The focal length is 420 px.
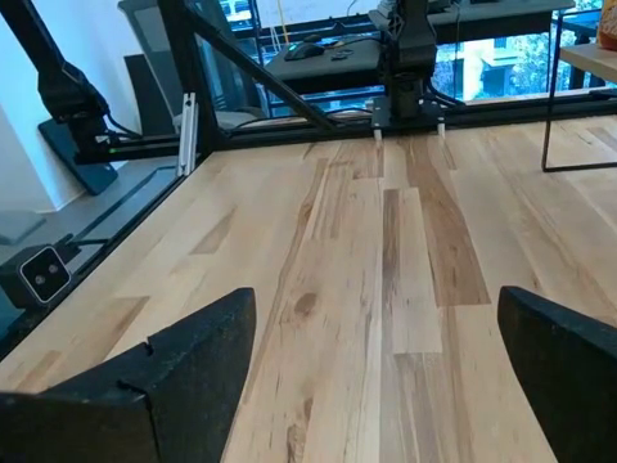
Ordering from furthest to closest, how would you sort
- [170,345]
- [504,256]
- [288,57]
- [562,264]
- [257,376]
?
[288,57], [504,256], [562,264], [257,376], [170,345]

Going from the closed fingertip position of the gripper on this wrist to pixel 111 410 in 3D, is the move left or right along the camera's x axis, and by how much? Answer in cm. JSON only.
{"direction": "left", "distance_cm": 4.4}

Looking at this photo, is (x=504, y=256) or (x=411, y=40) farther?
(x=411, y=40)

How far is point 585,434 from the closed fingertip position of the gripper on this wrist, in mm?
51

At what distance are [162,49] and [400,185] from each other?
3.495 feet

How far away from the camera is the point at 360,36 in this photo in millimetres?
1363

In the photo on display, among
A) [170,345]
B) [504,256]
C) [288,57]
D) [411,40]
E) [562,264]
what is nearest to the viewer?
[170,345]

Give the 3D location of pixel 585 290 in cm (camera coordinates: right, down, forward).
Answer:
(22.3, 4.7, 31.6)

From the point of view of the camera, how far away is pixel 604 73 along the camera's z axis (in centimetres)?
34.3

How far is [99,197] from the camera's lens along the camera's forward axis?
3.225 meters

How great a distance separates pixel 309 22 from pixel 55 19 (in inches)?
70.49

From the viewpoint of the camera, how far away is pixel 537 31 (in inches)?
38.32

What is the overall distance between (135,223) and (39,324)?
192mm

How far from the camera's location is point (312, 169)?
637 millimetres

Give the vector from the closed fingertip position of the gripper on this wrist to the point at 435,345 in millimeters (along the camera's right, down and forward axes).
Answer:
(73, 64, 190)

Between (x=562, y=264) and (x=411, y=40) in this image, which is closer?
(x=562, y=264)

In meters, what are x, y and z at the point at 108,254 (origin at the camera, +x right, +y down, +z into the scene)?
(-0.231, 0.026, 0.505)

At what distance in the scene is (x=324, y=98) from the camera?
3.570 feet

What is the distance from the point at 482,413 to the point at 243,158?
0.581 meters

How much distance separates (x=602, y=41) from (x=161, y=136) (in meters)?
0.738

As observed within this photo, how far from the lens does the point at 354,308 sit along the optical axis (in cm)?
34.8

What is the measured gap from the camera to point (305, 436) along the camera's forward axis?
0.255 meters

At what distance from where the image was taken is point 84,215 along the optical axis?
115.78 inches

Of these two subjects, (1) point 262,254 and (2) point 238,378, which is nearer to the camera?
(2) point 238,378

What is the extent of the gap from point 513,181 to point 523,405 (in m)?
0.329

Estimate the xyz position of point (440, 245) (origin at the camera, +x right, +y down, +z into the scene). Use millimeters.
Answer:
(132, 13, 406)

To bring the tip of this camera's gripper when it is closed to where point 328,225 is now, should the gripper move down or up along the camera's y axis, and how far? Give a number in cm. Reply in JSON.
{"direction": "up", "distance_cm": 2.5}
